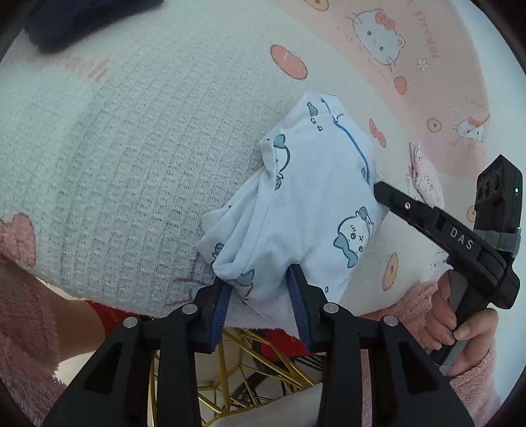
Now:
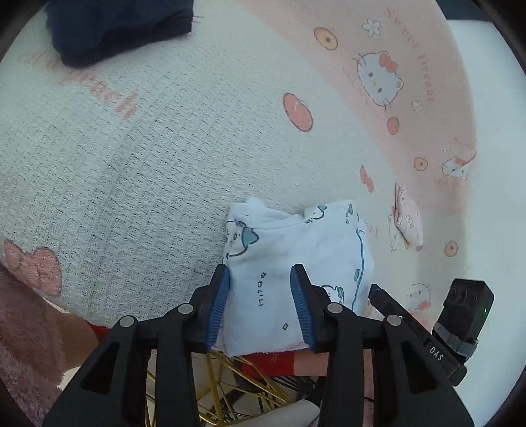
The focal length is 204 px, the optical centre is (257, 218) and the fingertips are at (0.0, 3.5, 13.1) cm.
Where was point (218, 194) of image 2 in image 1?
[196, 138]
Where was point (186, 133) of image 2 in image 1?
[159, 84]
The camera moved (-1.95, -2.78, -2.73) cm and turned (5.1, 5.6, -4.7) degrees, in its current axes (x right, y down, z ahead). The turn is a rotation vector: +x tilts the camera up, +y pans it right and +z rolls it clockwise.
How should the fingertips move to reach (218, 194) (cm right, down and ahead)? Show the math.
In image 1: (196, 138)
Lens distortion: too large to triangulate
Depth by eye ≈ 15.0 cm
Right of the camera = (x - centre x) · depth / focal length = (218 - 257) · 15.0 / 204 = -2.9 cm
Down from the camera = (y - centre y) · depth / focal length = (194 - 218) · 15.0 / 204 = -1.8 cm
Offset = (right, down, depth) - fingertips = (-2.9, -1.8, 15.0) - (0.0, 3.5, 13.1) = (-2.9, -5.3, 1.9) cm
Is that point where the fingertips would close? no
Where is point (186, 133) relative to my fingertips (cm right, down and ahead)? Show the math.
In image 1: (159, 84)
Lens distortion: too large to triangulate
Depth by eye ≈ 13.7 cm
Right of the camera ≈ -5.4 cm
Down from the camera ≈ -6.4 cm
Offset = (right, down, depth) - fingertips = (-5.4, -6.4, 13.7) - (0.0, 3.5, 13.1) = (-5.4, -9.9, 0.6) cm
Is that point where the fingertips would close? no
